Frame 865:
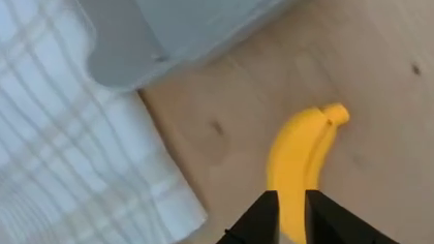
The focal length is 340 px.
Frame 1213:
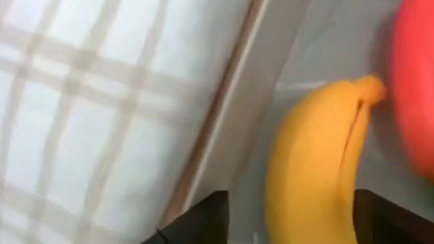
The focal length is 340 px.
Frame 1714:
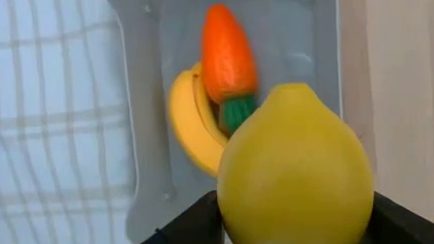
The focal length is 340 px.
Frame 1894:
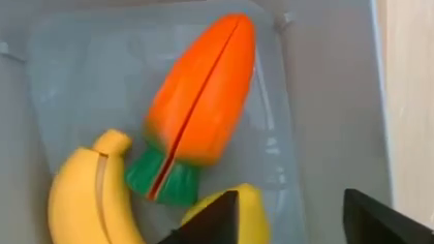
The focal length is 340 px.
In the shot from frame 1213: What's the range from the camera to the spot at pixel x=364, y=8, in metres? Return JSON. {"result_m": 0.13}
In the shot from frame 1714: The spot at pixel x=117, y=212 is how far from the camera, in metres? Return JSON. {"result_m": 0.26}
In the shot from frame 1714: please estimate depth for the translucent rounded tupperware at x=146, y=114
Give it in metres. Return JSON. {"result_m": 0.25}
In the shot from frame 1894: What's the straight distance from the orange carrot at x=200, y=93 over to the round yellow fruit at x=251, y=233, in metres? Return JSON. {"result_m": 0.06}
